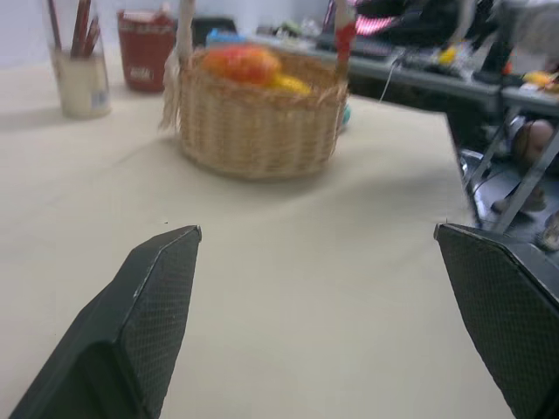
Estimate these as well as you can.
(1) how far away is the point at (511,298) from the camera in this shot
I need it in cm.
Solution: 6.9 cm.
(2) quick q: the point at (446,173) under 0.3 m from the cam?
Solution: No.
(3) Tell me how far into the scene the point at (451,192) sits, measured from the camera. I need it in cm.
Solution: 39.3 cm.
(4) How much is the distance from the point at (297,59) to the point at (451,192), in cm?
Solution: 24.7 cm.
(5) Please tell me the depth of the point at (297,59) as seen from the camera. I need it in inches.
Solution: 17.1 in.
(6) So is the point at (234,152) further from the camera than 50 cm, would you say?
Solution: No.
